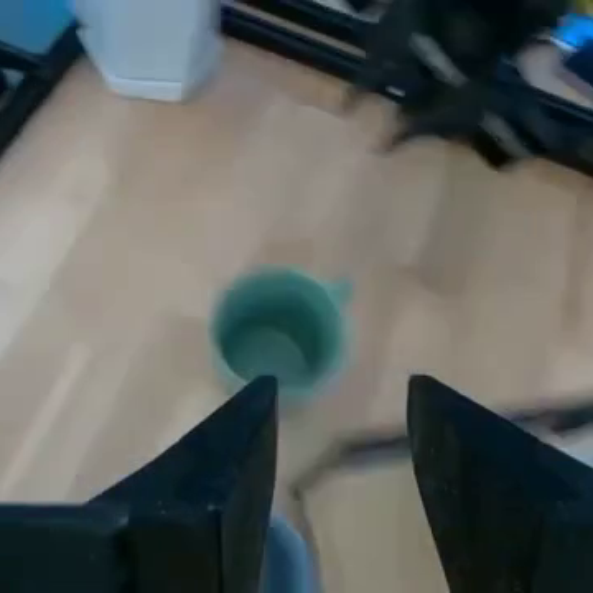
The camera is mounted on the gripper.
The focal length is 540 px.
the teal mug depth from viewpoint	43.5 centimeters
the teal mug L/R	left
